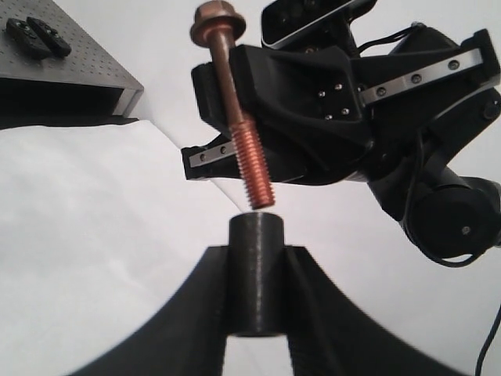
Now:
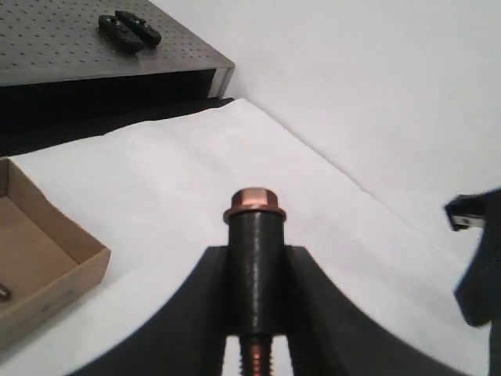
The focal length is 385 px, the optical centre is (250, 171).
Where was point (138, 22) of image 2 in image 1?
[49, 31]
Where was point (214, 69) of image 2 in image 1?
[122, 89]
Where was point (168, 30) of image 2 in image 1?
[81, 44]
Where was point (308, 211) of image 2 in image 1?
[190, 230]
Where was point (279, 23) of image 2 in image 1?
[189, 59]
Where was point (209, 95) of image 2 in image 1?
[113, 113]
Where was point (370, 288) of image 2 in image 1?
hidden
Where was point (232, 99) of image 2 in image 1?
[137, 119]
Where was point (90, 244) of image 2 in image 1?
out of view
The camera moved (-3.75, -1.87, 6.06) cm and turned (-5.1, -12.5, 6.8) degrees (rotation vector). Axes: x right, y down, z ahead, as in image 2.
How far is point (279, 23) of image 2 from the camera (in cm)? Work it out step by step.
Match in image 1: (189, 59)
Lens distortion: small
Without the rotation = (189, 59) rotated by (5.1, 12.5, -6.8) degrees = (258, 26)
Parallax in x = 258 − 279 = -21 px
Pixels from centre = 258 − 250 = 8 px
Depth = (focal length × move right − pixels from centre × move ahead) ÷ parallax = (385 × (-3.75) − 8 × 6.06) ÷ (-21) = (-1443.75 − 48.48) ÷ (-21) = -1492.23 ÷ (-21) = 71.1 cm
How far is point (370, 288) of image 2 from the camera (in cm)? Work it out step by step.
Match in image 1: hidden, so can't triangulate
Depth by eye ≈ 51.9 cm
